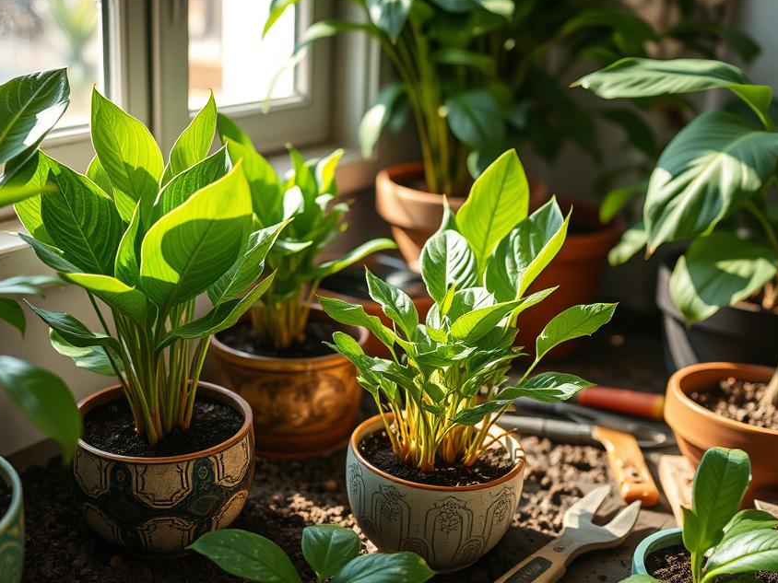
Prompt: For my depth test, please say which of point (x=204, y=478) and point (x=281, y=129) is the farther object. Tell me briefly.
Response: Probably point (x=281, y=129).

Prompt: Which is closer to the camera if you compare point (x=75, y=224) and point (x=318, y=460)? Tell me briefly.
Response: Point (x=75, y=224), it seems.

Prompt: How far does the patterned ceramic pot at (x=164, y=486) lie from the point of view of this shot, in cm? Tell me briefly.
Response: Roughly 113.5 cm.

